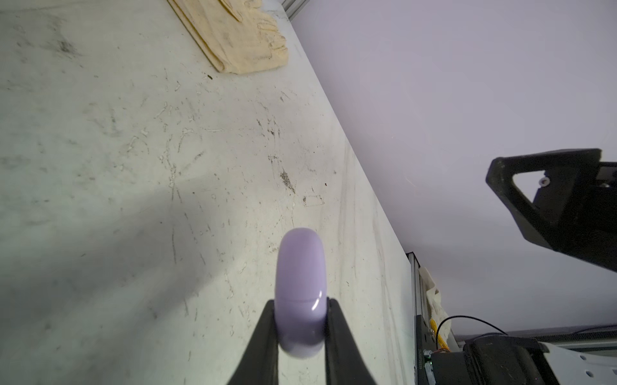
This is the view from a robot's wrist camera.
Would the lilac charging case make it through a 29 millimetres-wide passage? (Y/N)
Y
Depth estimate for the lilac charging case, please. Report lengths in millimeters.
76 millimetres
